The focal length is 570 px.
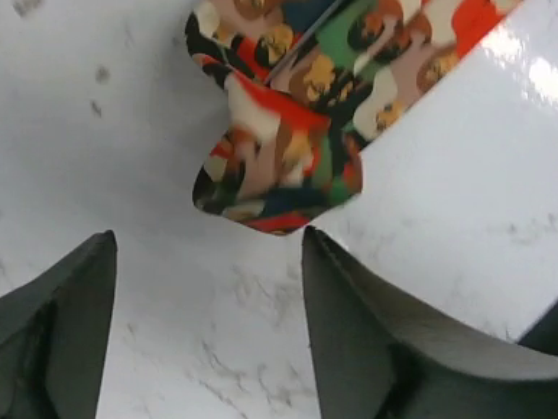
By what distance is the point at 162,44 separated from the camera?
0.19m

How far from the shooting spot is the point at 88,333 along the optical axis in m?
0.11

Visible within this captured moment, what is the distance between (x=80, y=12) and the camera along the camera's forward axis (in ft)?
0.59

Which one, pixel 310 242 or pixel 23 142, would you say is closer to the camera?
pixel 310 242

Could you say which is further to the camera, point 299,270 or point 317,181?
point 299,270

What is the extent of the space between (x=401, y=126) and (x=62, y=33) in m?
0.12

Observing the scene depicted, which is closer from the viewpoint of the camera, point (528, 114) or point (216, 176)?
point (216, 176)

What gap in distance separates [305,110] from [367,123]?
3.1 centimetres

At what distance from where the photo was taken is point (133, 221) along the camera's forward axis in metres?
0.20

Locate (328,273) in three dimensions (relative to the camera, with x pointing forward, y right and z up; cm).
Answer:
(11.8, 1.0, -1.3)

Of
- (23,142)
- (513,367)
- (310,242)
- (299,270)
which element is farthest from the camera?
(299,270)

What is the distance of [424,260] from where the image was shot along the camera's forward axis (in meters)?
0.22

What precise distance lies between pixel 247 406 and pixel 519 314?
11.0 cm

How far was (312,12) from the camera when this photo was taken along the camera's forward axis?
0.18 metres

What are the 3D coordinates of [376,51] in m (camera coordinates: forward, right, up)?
(0.189, 0.032, 0.053)

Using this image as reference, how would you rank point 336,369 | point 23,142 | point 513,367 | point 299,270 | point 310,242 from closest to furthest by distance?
1. point 513,367
2. point 336,369
3. point 310,242
4. point 23,142
5. point 299,270

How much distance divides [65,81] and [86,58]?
1.1cm

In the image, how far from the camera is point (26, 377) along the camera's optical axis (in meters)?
0.08

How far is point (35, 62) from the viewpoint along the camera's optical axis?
183mm

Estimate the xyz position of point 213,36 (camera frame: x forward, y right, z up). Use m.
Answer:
(0.179, -0.021, 0.056)

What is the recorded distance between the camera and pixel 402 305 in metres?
0.10

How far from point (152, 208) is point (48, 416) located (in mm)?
119

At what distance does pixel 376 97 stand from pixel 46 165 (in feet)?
0.39
